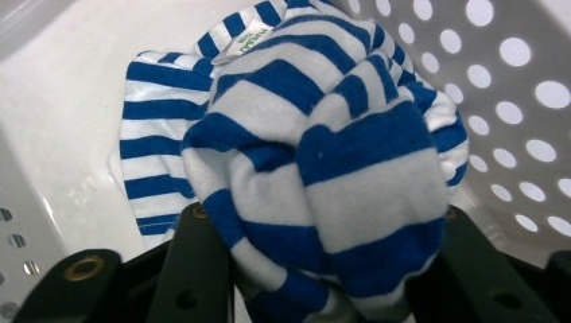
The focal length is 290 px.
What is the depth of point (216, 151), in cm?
7.1
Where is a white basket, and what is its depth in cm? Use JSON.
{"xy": [488, 47], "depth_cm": 8.7}
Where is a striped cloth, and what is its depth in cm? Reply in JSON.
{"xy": [298, 195], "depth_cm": 6.1}
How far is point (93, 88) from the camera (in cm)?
17.0
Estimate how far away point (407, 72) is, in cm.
10.4
